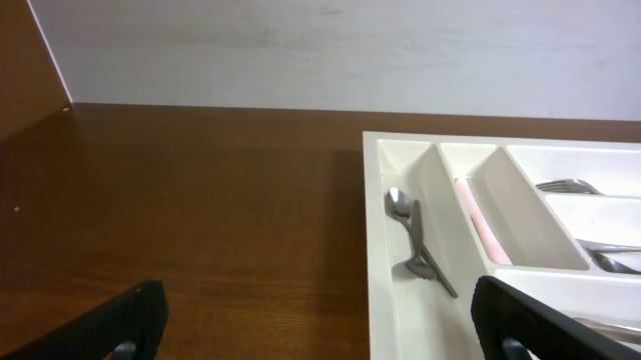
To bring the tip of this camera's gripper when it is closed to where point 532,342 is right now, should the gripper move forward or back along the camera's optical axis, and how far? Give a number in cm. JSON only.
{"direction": "back", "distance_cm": 2.5}

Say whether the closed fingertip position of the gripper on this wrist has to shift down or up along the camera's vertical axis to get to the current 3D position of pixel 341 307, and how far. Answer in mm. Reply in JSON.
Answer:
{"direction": "down", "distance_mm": 75}

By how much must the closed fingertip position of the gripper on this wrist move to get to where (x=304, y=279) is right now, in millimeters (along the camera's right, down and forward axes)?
(-15, 58, 208)

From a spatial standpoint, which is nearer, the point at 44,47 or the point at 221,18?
the point at 221,18

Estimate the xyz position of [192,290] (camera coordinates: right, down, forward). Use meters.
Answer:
(-0.117, 0.100, 0.294)

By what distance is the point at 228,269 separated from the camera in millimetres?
314

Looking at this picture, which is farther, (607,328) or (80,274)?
(80,274)

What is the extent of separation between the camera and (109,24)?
569 mm

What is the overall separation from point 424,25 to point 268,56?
267 mm

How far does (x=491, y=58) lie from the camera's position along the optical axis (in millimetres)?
546

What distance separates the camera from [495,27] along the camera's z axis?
1.707 feet

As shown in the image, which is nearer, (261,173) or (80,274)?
(80,274)

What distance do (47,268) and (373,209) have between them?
32.4 cm

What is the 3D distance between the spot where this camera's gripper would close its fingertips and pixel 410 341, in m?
0.20

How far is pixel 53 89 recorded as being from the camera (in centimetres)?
62.0

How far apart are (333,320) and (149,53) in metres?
0.57

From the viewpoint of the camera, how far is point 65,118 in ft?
1.96

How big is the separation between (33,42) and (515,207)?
0.81 metres

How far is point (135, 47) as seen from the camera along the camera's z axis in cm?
58.6

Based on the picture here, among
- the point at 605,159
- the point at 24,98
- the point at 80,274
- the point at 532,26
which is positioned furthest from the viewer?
the point at 24,98

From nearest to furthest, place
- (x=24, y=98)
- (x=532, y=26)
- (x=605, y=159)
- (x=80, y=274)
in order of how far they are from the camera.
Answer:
(x=80, y=274), (x=605, y=159), (x=532, y=26), (x=24, y=98)

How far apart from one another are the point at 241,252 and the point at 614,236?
0.39m

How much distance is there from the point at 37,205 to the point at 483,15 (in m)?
0.68

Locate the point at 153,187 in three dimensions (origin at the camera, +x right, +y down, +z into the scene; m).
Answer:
(-0.220, 0.009, 0.423)

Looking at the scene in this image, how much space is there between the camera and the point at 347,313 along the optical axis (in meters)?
0.28

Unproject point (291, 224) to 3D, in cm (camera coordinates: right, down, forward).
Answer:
(-3.4, 4.9, 36.4)

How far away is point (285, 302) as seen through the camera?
0.28m
